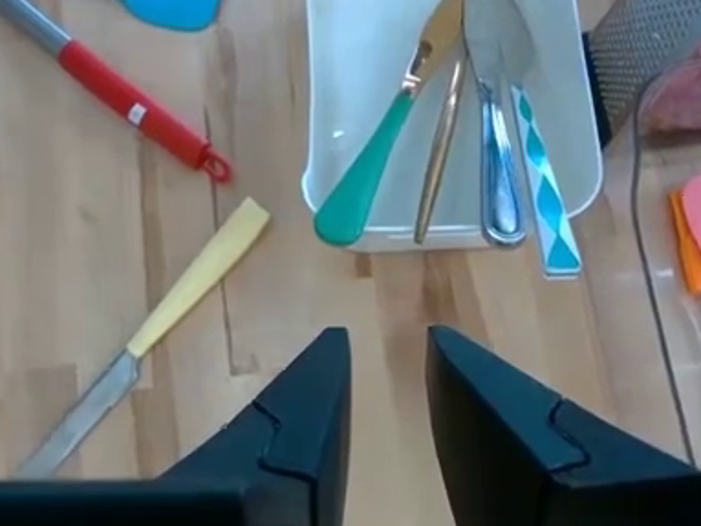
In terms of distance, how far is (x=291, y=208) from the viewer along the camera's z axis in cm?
35.3

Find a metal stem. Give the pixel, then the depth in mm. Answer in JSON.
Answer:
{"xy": [33, 32], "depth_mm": 373}

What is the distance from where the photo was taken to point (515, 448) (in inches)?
2.69

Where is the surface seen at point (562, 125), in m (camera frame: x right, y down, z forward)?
(0.102, -0.066, 0.288)

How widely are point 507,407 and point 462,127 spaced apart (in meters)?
0.245

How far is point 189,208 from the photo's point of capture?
1.160 ft

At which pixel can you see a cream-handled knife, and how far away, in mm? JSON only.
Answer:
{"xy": [154, 334], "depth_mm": 332}

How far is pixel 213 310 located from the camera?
34.0 cm

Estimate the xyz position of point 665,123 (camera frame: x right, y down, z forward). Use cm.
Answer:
(17.7, -7.8, 33.5)

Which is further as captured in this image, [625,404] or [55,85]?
[55,85]

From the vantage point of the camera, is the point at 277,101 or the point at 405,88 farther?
the point at 277,101

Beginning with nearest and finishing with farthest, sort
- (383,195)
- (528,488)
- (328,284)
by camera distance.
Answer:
(528,488) < (383,195) < (328,284)

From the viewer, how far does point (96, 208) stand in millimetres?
354

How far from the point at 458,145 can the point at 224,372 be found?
17.6 cm

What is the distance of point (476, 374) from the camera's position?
8.5 cm

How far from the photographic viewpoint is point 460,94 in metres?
0.313

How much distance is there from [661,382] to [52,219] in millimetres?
363

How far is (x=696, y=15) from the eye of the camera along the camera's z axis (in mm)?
258
